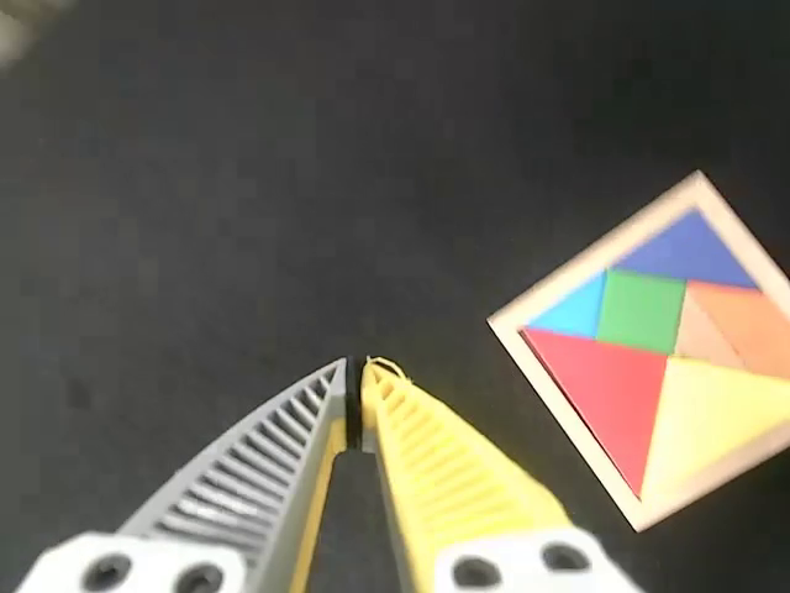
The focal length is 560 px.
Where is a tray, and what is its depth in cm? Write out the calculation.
Location: (512, 331)
Edge pixels: (596, 243), (753, 464)
Span in pixels = sqrt((753 - 596)^2 + (464 - 243)^2) = 271 px
Actual span ≈ 12.6 cm
Distance = focal length * actual span / span in pixels = 560 * 12.6 / 271 = 26.0 cm
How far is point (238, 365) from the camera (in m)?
0.333
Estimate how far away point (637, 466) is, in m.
0.274
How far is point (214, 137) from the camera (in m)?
0.331
